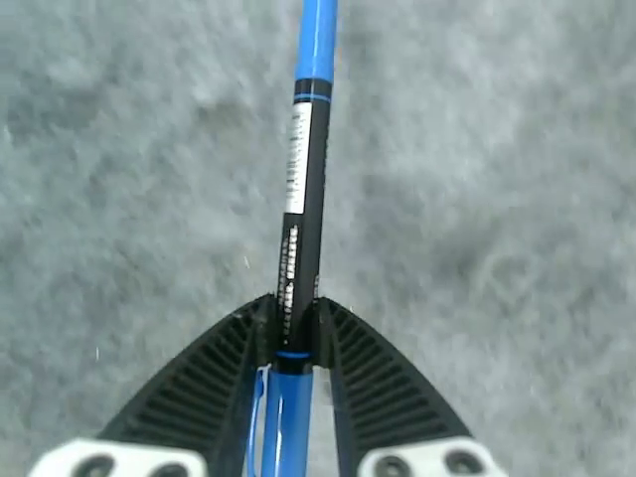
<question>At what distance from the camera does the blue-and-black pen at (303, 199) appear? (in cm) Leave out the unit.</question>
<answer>12.5</answer>
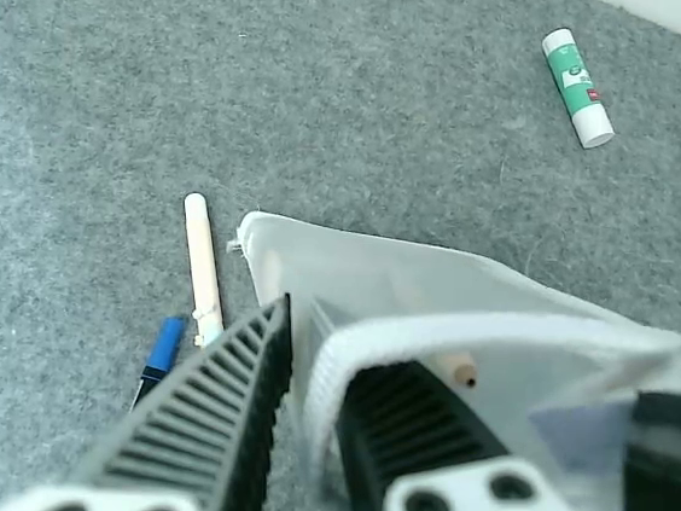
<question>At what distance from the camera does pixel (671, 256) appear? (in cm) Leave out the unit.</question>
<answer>39.3</answer>
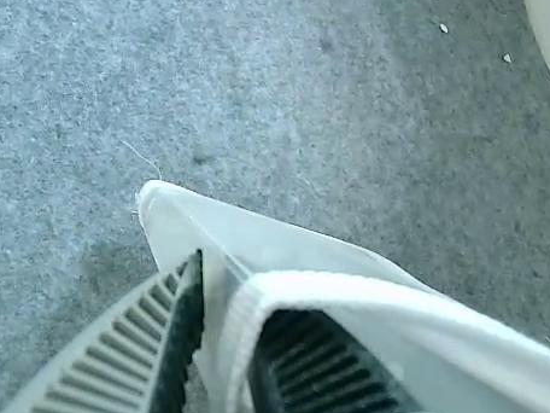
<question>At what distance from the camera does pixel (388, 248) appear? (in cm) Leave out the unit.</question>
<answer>36.7</answer>
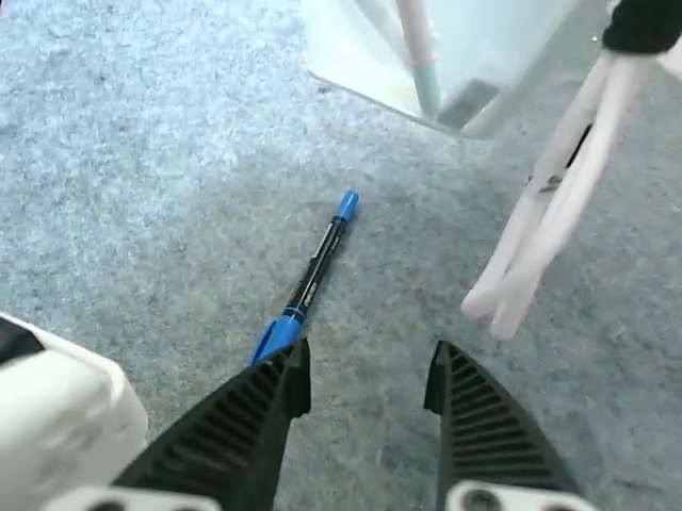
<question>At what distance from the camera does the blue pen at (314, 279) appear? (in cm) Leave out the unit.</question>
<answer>28.0</answer>
